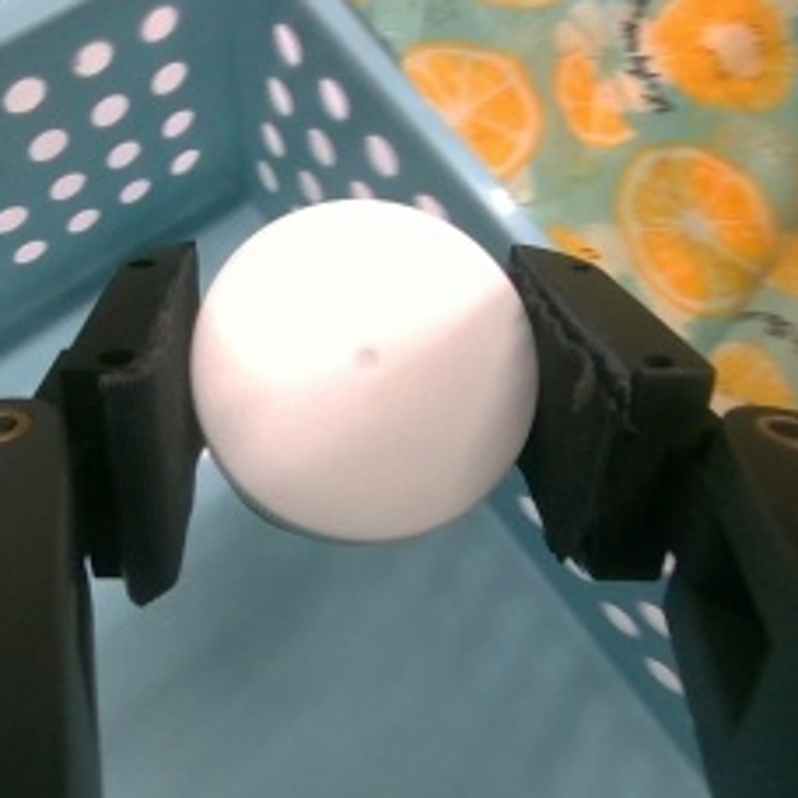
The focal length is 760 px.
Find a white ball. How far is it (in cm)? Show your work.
Pixel: (365, 362)
Edges: (194, 371), (533, 371)
Size in pixels = 533 − 194 = 339 px
Physical size ≈ 3.8 cm
Depth = focal length × physical size ÷ size in pixels = 760 × 3.8 ÷ 339 = 8.5 cm
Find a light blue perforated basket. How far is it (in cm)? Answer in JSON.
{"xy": [183, 99], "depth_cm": 17.2}
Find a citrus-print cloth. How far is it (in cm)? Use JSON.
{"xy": [750, 124], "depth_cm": 23.1}
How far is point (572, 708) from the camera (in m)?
0.184
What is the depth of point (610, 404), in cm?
7.3
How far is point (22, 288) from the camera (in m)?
0.193
